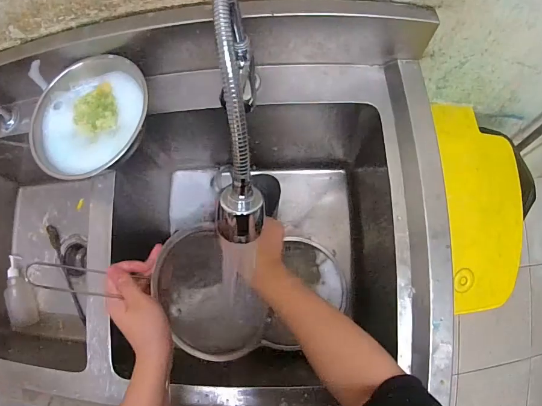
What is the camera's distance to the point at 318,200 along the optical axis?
0.811 m

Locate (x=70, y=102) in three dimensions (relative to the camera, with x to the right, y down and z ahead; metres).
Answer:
(-0.303, -0.159, 0.494)

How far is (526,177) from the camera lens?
0.681 m

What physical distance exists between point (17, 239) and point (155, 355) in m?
0.683

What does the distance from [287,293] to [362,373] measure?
0.131 meters

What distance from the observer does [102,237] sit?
49.2cm

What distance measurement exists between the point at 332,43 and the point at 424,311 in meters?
0.395

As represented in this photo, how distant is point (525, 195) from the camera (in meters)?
0.683

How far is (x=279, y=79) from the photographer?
1.804 ft

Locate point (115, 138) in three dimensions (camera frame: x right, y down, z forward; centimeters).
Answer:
(-21.4, -9.1, 47.6)

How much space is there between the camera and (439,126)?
71.3 cm

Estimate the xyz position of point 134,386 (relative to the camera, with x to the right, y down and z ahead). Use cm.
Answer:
(-14.3, 19.6, 34.0)

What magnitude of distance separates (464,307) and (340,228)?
1.068 feet

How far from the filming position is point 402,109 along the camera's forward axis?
0.518 m

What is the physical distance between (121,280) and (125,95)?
26.7 centimetres

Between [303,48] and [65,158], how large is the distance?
0.375m

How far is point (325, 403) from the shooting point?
0.445 metres

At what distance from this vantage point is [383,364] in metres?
0.355
